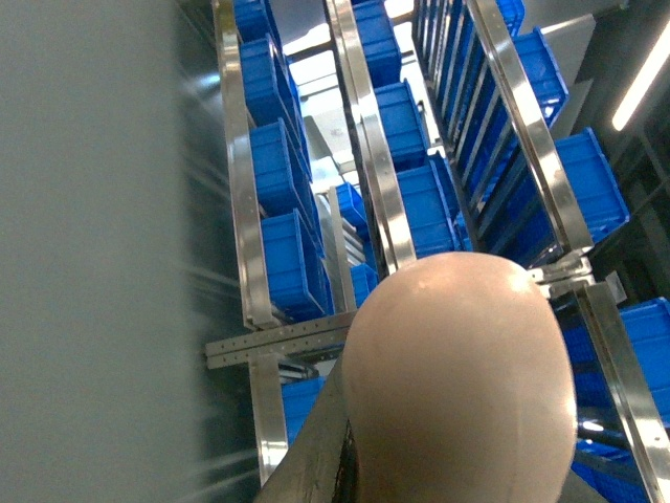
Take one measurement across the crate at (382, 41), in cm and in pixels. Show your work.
Physical size ≈ 13.7 cm
Opposite edges: (363, 46), (394, 38)
Size in pixels = √((394 − 363)² + (46 − 38)²) = 32 px
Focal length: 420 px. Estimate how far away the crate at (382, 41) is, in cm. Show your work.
Distance = focal length × physical size ÷ size in pixels = 420 × 13.7 ÷ 32 = 179.8 cm
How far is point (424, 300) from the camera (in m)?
0.071
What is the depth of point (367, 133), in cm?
163.6
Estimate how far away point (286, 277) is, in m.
1.597
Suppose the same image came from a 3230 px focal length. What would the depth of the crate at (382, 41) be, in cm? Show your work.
Distance = focal length × physical size ÷ size in pixels = 3230 × 13.7 ÷ 32 = 1382.8 cm
